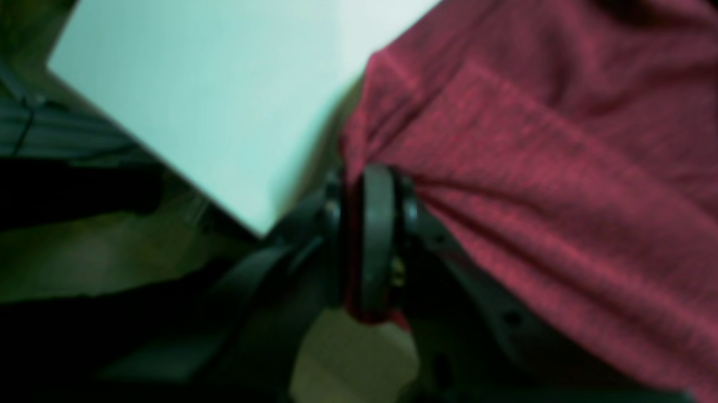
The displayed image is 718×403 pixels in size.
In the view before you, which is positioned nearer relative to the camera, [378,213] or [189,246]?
[378,213]

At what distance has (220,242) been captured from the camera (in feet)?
3.286

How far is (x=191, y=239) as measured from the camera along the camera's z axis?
1017mm

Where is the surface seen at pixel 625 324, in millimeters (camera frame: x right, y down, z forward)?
(103, 48, 128)

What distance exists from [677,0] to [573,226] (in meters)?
0.090

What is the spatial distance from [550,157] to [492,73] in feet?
0.126

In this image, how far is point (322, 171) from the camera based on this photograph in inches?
5.80

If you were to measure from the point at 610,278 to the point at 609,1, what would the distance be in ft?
0.347

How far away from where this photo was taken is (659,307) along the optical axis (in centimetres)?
12.4

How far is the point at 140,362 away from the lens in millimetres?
51

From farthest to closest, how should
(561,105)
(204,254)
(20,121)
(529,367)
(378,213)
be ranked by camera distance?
1. (204,254)
2. (20,121)
3. (561,105)
4. (378,213)
5. (529,367)

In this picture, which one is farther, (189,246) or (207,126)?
(189,246)

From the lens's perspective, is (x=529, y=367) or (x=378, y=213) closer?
(x=529, y=367)

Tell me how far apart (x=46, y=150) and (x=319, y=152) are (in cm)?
50.9

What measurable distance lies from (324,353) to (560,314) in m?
0.932

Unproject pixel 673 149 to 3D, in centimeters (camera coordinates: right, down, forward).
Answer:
(11.9, -2.0, 12.7)

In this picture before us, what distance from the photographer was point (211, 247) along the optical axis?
100.8 centimetres

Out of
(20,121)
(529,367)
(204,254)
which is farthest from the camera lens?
(204,254)

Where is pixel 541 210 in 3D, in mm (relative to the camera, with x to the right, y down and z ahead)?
(69, 3, 128)

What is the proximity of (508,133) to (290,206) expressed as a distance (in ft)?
0.307

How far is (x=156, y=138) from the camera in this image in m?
0.157

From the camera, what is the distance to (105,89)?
0.519 ft

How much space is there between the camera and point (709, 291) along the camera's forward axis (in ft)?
0.407
